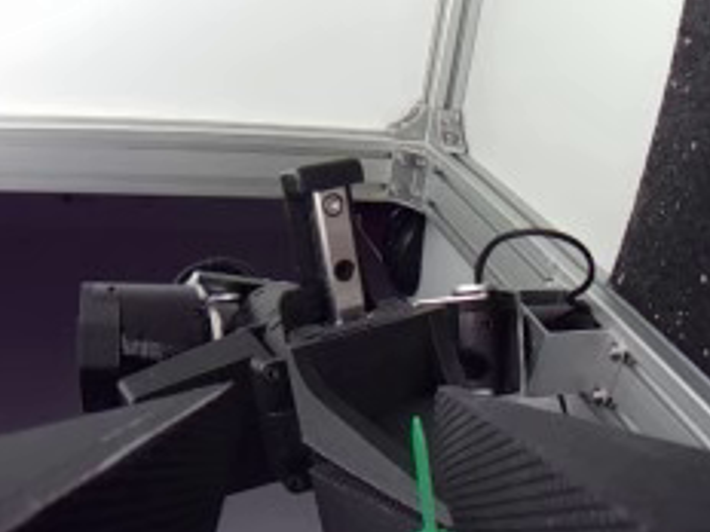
- larger camera distance the spot at pixel (439,117) or the spot at pixel (512,56): the spot at pixel (439,117)
- greater camera distance (the spot at pixel (558,74), the spot at pixel (405,188)): the spot at pixel (405,188)
- camera-to-spot at pixel (546,99) distance: 25in
